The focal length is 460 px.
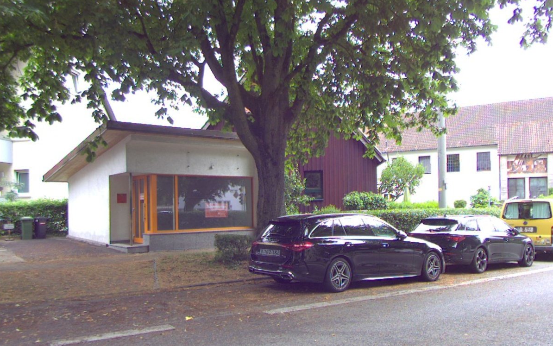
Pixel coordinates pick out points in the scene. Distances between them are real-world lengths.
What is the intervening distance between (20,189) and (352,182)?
15932 millimetres

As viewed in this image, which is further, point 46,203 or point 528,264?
point 46,203

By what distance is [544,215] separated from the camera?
15.4 meters

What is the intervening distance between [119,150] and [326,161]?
35.0ft

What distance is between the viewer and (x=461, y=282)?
9.68 meters

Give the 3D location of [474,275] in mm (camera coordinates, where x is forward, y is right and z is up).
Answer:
(10681, 4454, -2244)

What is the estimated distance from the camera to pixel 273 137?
11596 millimetres

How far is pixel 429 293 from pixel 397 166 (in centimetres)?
2142

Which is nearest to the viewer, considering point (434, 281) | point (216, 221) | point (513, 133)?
point (434, 281)

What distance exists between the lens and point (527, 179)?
5348 cm

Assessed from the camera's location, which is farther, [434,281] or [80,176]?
[80,176]

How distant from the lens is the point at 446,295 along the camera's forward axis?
26.4 feet

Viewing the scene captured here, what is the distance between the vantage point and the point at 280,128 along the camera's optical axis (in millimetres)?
11723

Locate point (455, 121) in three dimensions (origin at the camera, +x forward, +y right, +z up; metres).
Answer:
(60.86, 22.54, 6.25)

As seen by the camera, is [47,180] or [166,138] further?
[47,180]

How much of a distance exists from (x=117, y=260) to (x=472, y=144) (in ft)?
176

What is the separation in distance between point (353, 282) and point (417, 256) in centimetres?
168

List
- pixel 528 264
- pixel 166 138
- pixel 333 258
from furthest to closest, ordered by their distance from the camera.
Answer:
pixel 166 138 > pixel 528 264 > pixel 333 258

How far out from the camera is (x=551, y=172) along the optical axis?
53.7 m

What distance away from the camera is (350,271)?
880 cm

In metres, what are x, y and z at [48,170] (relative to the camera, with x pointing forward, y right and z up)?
(18.41, -9.60, 0.13)

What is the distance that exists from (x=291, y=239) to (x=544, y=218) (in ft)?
35.7

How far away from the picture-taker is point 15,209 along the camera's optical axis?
18.8m
